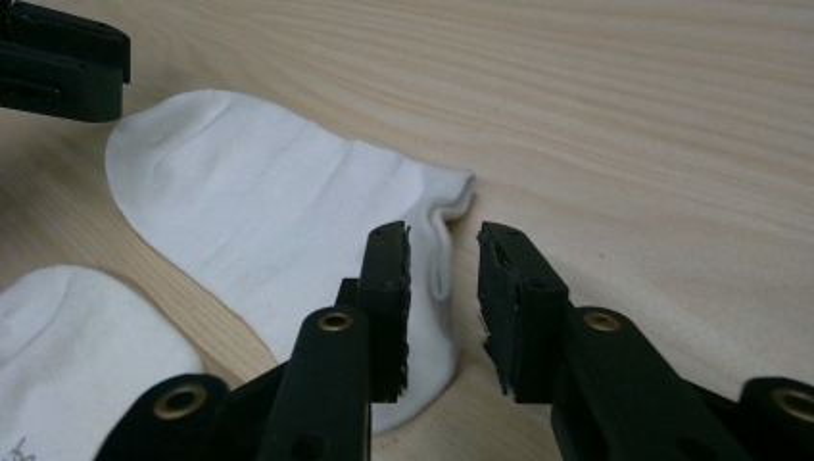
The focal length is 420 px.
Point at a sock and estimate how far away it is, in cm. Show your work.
Pixel: (256, 196)
Endpoints: (238, 313), (364, 143)
Size in the image = sqrt((364 - 238)^2 + (313 - 143)^2) = 212 px
True size ≈ 8.1 cm
Distance from the camera = focal length * true size / size in the image = 420 * 8.1 / 212 = 16.0 cm
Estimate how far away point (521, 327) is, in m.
0.073
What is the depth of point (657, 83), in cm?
15.4
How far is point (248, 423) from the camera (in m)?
0.061
